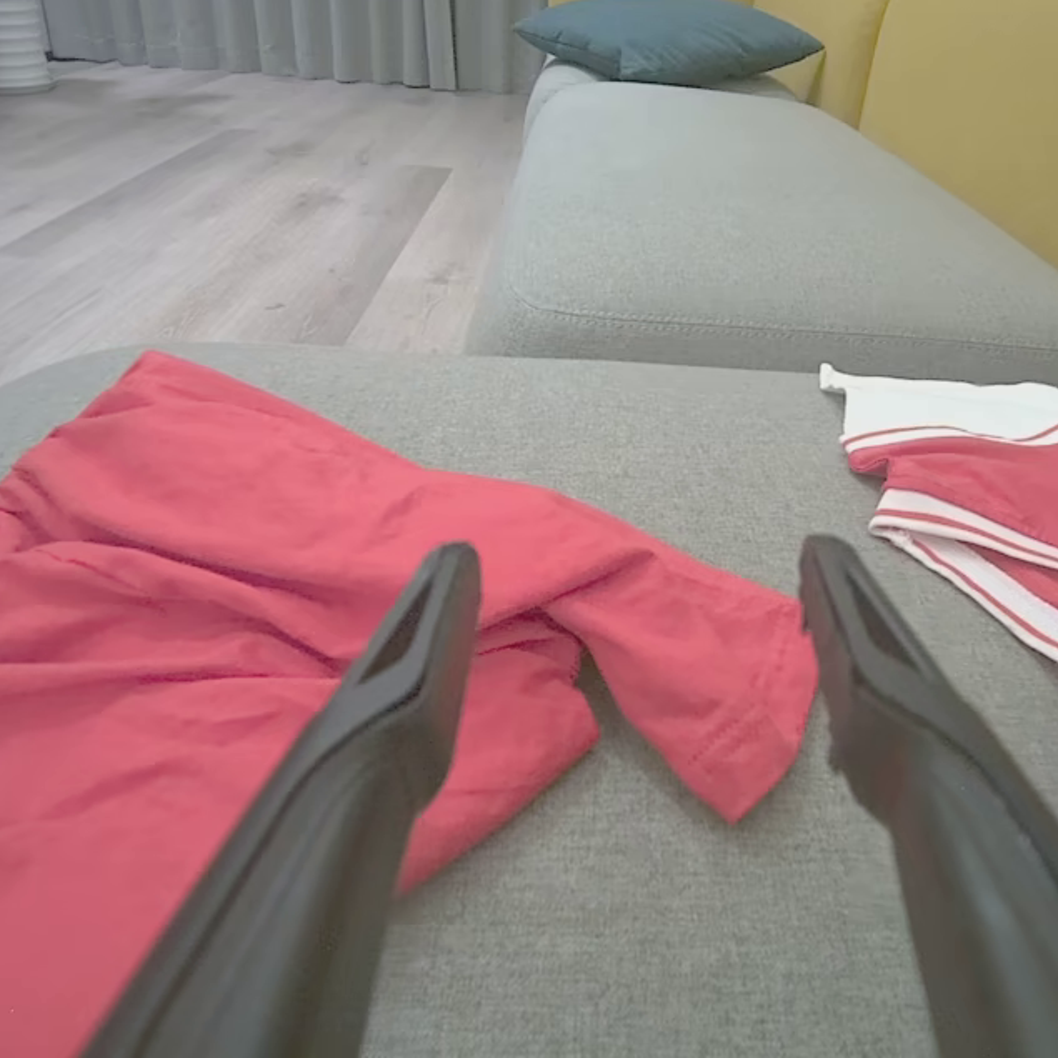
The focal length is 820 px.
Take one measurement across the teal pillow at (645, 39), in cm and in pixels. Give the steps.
Actual span ≈ 60.7 cm
Opposite edges: (524, 39), (815, 39)
Apparent span = 815 - 524 = 291 px
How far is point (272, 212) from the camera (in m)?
1.817
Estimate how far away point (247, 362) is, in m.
0.439
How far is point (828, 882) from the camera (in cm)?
20.2
